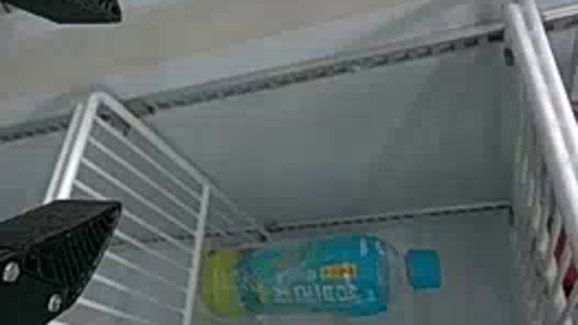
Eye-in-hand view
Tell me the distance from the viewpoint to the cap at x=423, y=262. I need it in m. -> Approximately 0.379 metres.
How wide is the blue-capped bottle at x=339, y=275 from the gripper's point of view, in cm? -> Approximately 5.6 centimetres.
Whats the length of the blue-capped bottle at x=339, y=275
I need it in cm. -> Approximately 20.0 centimetres.
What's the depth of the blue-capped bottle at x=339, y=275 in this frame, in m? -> Approximately 0.381 metres.
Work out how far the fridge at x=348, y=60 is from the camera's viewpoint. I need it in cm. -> Approximately 31.5 centimetres.
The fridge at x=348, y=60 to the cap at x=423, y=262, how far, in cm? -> Approximately 18.1 centimetres.
